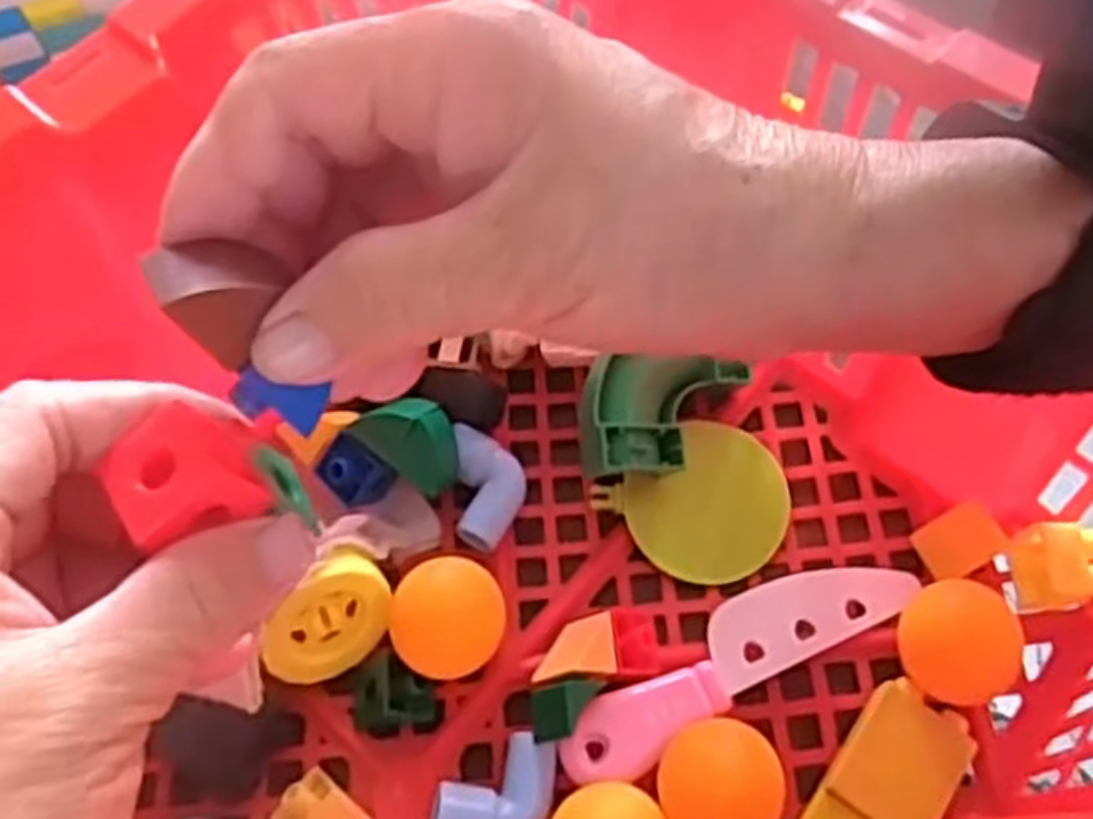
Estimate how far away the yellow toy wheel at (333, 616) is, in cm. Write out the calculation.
Edges: (375, 561), (274, 679)
Physical size across the view ≈ 5.0 cm
Size in pixels = √((375 - 274)² + (679 - 561)²) = 155 px
Focal length ≈ 1130 px
Depth = focal length · physical size / size in pixels = 1130 · 5.0 / 155 = 36.5 cm
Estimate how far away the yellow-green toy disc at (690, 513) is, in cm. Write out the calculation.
Edges: (647, 559), (769, 448)
Physical size across the view ≈ 5.9 cm
Size in pixels = √((769 - 647)² + (559 - 448)²) = 165 px
Depth = focal length · physical size / size in pixels = 1130 · 5.9 / 165 = 40.4 cm
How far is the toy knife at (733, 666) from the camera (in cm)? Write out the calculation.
Edges: (568, 781), (904, 572)
Physical size across the view ≈ 12.8 cm
Size in pixels = √((904 - 568)² + (781 - 572)²) = 396 px
Depth = focal length · physical size / size in pixels = 1130 · 12.8 / 396 = 36.5 cm
